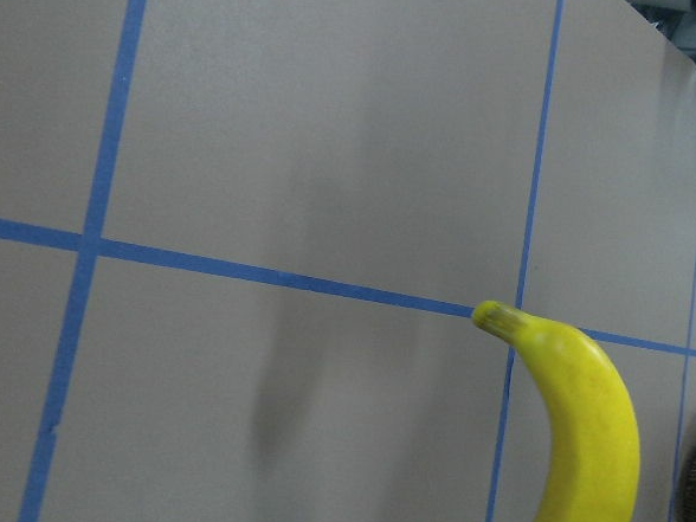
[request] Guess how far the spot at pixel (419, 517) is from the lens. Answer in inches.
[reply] 18.5 inches
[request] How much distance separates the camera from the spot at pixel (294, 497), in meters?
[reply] 0.395 meters
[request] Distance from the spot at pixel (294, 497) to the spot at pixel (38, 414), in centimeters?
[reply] 18.2 centimeters
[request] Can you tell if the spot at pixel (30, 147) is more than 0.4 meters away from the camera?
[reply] no
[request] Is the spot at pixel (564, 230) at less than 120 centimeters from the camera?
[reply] yes
